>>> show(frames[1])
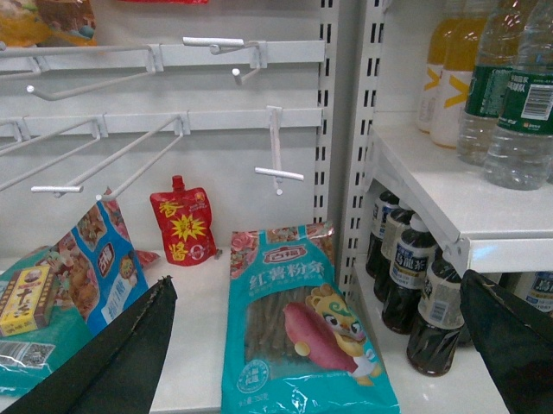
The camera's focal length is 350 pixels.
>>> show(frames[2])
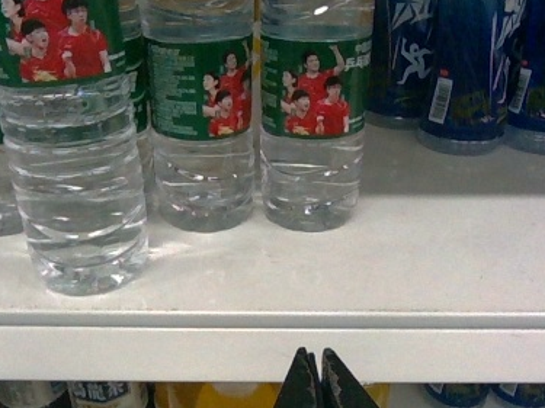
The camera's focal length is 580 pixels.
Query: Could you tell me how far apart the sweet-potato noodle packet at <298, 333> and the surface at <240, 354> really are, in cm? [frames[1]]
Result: 8.1 centimeters
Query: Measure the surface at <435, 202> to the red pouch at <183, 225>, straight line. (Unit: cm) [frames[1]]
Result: 42.7 centimeters
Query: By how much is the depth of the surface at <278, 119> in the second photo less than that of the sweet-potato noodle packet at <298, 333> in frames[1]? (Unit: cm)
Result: 11.3 centimeters
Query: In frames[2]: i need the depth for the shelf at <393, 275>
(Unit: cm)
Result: 32.1 centimeters
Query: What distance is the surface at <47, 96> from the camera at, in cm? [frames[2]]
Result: 24.8 centimeters
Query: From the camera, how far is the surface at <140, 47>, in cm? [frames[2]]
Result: 32.4 centimeters
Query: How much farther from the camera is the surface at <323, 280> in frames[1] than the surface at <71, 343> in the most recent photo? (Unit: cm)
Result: 25.0 centimeters
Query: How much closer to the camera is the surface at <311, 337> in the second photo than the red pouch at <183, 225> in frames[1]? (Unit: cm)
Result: 33.1 centimeters
